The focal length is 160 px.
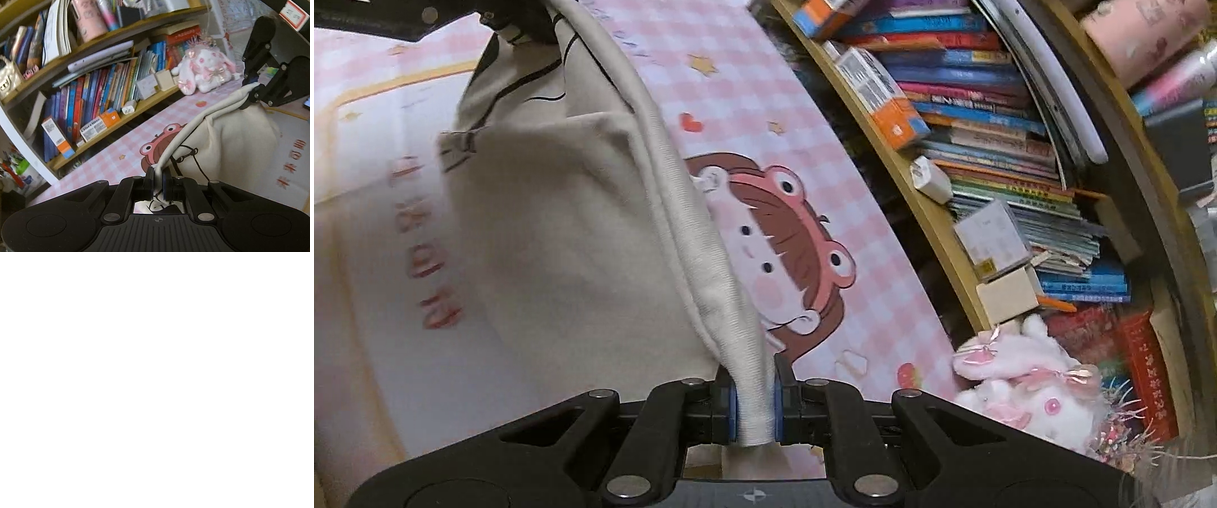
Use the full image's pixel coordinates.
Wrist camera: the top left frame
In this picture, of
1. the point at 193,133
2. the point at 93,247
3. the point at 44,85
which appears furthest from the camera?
the point at 44,85

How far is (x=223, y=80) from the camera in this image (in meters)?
0.538

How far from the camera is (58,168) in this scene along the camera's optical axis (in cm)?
46.9

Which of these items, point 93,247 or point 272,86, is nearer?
point 93,247

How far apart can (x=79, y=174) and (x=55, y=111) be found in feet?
0.768

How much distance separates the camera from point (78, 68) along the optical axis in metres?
0.404

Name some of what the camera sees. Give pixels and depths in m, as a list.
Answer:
- bookshelf (98, 90): 0.534 m
- mat (115, 154): 0.458 m
- pink-and-white plush rabbit (204, 71): 0.530 m

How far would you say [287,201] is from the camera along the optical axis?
6.61 inches

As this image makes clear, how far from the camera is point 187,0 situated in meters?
0.494

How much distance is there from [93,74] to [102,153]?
0.270 metres

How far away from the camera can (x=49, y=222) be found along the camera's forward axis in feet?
0.153

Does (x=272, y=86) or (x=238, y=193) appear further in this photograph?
(x=272, y=86)

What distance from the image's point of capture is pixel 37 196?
0.424 m

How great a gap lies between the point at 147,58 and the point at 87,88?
25.4 centimetres

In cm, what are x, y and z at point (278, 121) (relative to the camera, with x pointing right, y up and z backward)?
(30.0, 1.3, -31.0)

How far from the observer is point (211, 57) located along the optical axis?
1.703 ft

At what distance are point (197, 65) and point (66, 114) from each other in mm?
488

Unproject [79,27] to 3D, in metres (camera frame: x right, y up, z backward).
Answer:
(-0.232, 0.300, -0.385)
